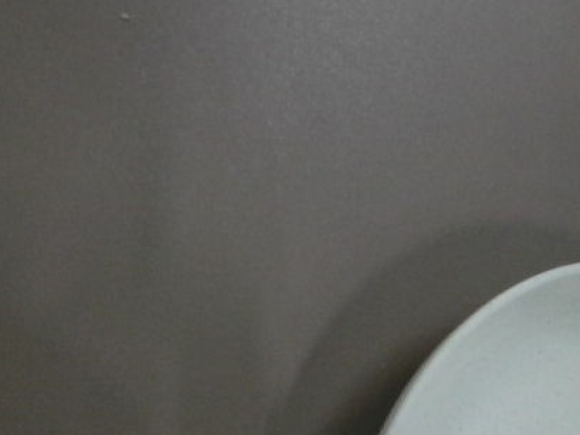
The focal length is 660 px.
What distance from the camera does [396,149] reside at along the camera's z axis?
8.33 inches

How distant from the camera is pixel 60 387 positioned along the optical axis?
16.1 cm

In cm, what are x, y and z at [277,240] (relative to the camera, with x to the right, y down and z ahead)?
(-0.4, 0.7, 19.0)

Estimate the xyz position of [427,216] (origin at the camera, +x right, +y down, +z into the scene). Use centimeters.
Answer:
(4.5, 0.0, 21.3)

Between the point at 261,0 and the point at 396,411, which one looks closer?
the point at 396,411

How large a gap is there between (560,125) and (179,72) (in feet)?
0.467

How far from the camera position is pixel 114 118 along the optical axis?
0.177 meters

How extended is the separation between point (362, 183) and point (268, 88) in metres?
0.040

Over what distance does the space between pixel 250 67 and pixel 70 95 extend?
5.2cm

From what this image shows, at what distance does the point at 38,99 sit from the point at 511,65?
0.159 m

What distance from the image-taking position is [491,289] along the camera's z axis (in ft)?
0.717

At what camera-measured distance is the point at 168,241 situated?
0.582 feet

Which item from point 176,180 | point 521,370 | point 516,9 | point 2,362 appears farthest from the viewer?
point 516,9

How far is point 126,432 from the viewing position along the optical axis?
0.544ft

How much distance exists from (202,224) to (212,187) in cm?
1.1

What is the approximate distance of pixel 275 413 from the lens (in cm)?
18.2

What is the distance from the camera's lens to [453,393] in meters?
0.194

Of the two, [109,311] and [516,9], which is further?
[516,9]

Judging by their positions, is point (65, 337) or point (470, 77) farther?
point (470, 77)

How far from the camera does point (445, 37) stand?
22.6cm

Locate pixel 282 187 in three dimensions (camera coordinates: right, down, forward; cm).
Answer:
(-0.2, -0.9, 19.4)

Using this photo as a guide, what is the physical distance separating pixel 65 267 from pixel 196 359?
0.135 ft

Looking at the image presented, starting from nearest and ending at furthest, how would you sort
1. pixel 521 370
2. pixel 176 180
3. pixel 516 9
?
pixel 176 180 → pixel 521 370 → pixel 516 9
